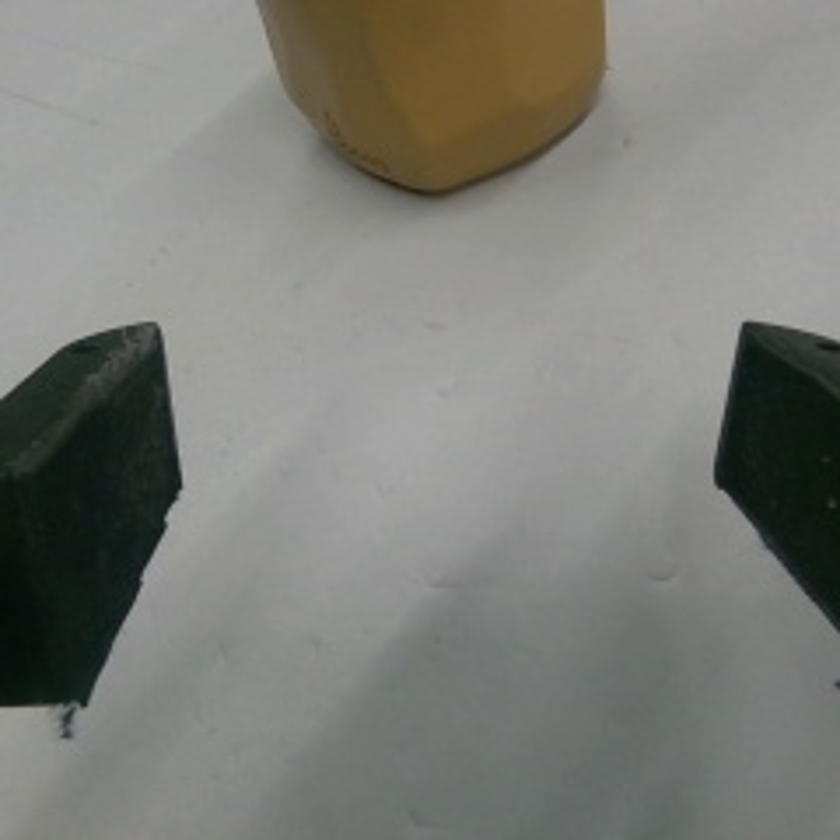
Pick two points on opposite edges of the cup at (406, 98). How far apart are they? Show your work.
Real span ~ 7.3 cm
Edges: (292, 98), (593, 98)
Span in pixels = 593 - 292 = 301 px
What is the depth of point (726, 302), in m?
0.145
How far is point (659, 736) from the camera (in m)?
0.107
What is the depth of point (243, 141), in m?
0.223
